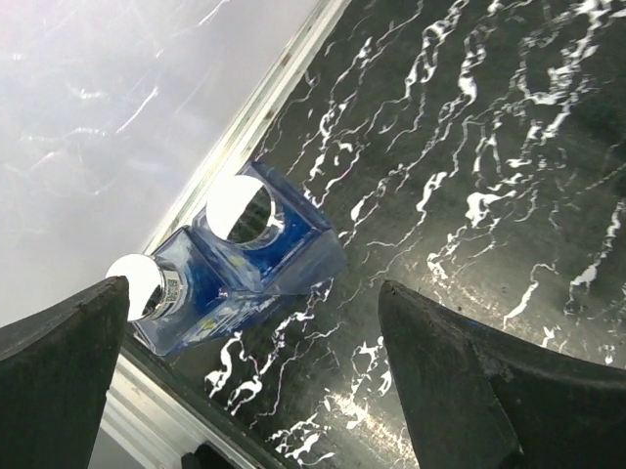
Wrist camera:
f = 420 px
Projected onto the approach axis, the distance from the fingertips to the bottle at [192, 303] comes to 38 mm.
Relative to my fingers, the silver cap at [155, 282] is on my left.
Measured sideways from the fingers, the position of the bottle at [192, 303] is 33 mm to the left.
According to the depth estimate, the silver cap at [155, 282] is 208 mm from the camera.
